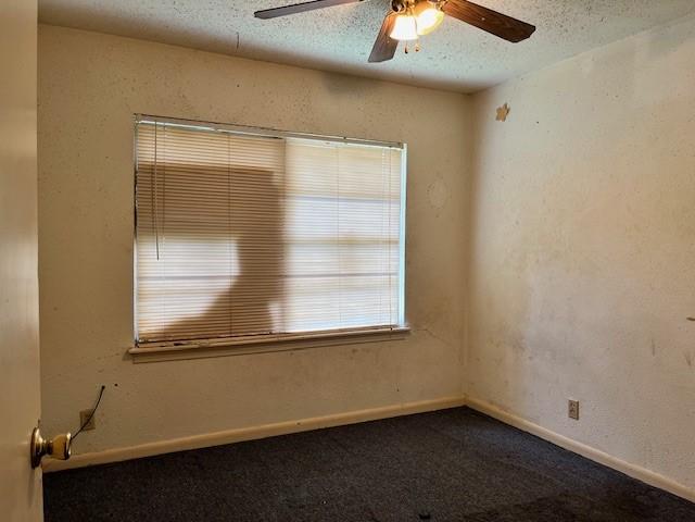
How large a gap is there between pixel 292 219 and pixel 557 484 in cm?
217

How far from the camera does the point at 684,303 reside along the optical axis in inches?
95.5

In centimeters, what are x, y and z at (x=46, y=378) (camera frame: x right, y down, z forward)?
(-166, 65, 267)

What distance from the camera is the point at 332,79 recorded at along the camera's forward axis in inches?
131

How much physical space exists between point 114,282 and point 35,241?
195 cm

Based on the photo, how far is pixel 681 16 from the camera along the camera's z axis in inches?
95.3

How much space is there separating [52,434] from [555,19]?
3.46 meters

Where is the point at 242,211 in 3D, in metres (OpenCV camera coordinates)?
(-0.66, -0.31, 3.08)

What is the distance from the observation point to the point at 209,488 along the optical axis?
250 centimetres

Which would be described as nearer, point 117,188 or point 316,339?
point 117,188

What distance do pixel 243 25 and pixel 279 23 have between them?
20 centimetres

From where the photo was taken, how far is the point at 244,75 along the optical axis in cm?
306

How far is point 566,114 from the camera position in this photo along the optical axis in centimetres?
302

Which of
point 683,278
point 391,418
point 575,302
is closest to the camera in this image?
point 683,278

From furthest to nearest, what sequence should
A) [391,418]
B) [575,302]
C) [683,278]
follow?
[391,418], [575,302], [683,278]

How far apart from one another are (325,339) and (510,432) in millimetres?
1402

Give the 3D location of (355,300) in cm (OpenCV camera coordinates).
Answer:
(6, 28, 348)

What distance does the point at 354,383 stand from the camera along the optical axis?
136 inches

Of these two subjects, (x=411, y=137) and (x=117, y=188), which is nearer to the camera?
(x=117, y=188)

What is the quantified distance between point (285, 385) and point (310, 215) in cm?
114

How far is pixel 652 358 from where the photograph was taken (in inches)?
101

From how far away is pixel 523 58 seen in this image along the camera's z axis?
3035 mm

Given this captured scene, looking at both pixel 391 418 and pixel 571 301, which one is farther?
pixel 391 418
